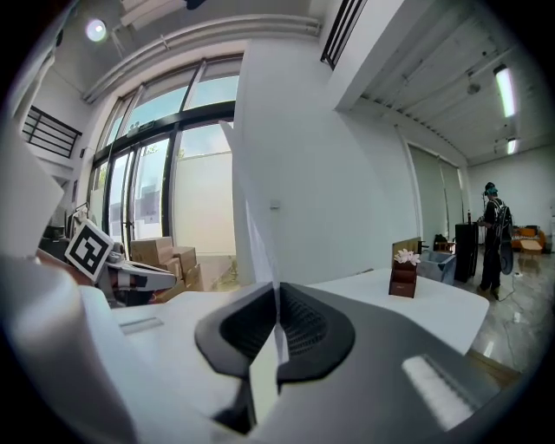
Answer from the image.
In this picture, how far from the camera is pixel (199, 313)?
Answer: 39.0 centimetres.
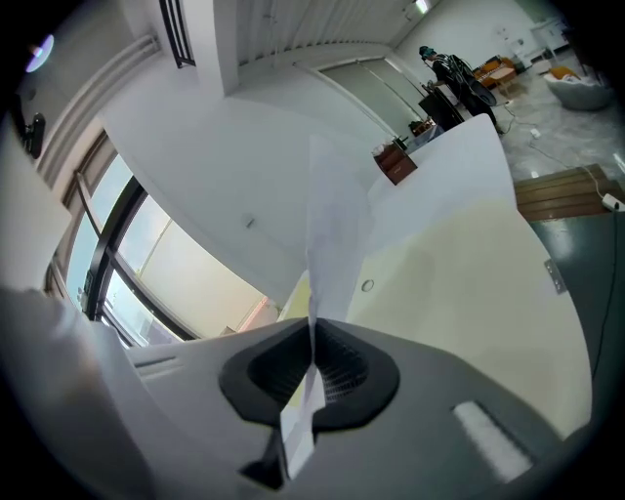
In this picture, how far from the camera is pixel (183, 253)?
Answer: 117.8 centimetres.
